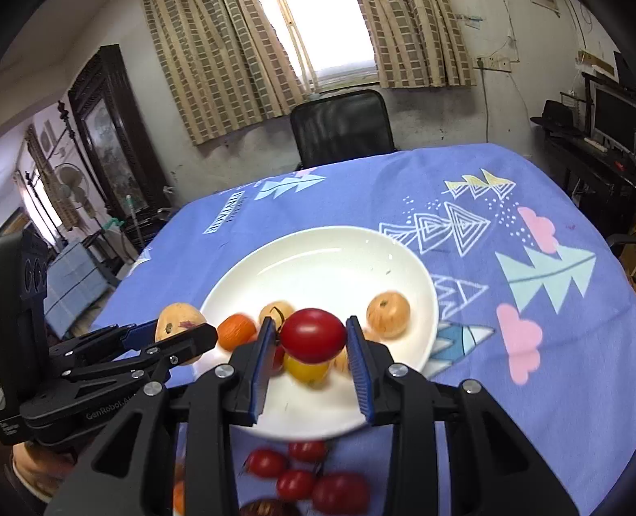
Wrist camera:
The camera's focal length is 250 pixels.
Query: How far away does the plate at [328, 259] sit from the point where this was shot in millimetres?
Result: I'd say 307 mm.
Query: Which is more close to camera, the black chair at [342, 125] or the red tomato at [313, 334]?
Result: The red tomato.
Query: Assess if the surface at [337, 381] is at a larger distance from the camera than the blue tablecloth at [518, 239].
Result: no
